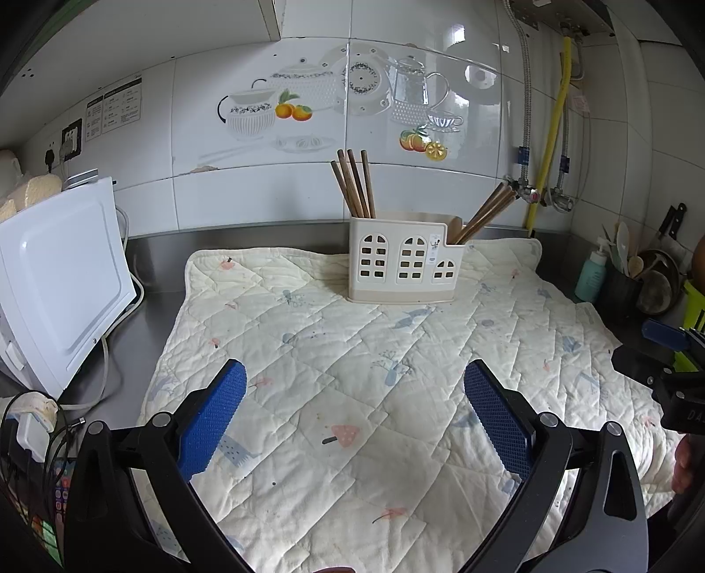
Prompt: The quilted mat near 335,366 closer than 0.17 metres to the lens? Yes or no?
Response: no

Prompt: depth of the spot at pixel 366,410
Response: 0.259 metres

